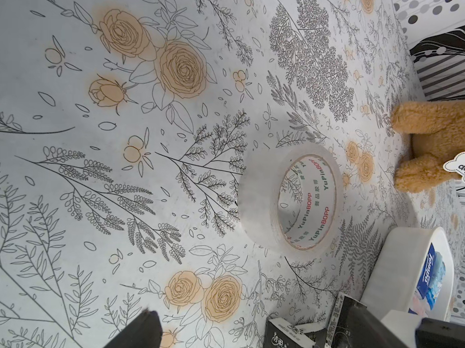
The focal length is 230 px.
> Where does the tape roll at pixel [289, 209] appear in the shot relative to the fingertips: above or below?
above
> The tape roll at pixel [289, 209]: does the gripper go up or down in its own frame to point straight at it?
down
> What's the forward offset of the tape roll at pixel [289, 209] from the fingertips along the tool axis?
0.152 metres
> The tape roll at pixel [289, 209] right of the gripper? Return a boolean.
true
